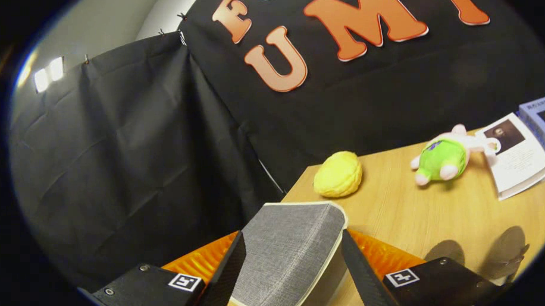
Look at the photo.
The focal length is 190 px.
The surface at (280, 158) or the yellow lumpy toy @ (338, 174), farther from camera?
surface at (280, 158)
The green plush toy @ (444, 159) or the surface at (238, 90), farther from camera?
surface at (238, 90)
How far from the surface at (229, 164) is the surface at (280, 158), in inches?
11.8
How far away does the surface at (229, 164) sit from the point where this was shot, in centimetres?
108.6
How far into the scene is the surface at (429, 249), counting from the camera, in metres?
0.237
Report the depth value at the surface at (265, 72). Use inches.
35.3
